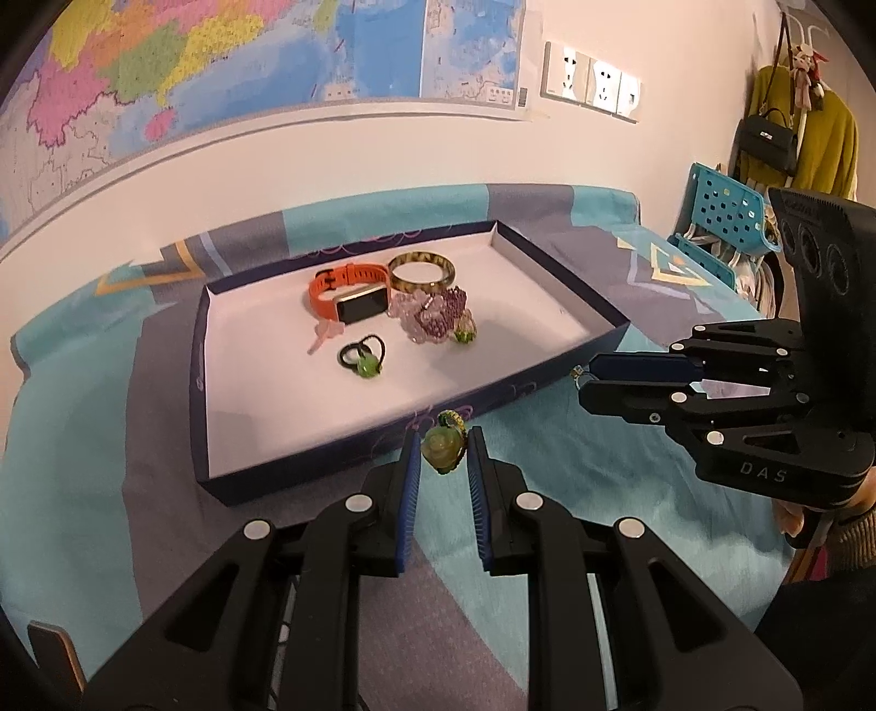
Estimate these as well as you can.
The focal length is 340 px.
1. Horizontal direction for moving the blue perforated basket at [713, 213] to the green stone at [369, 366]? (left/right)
Left
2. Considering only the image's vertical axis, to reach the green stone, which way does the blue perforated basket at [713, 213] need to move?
Down
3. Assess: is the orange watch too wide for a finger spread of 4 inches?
No
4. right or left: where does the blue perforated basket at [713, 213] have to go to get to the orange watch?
Left
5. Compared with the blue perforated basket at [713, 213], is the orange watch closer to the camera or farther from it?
Closer
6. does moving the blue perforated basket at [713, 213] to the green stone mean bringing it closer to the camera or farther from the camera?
Closer
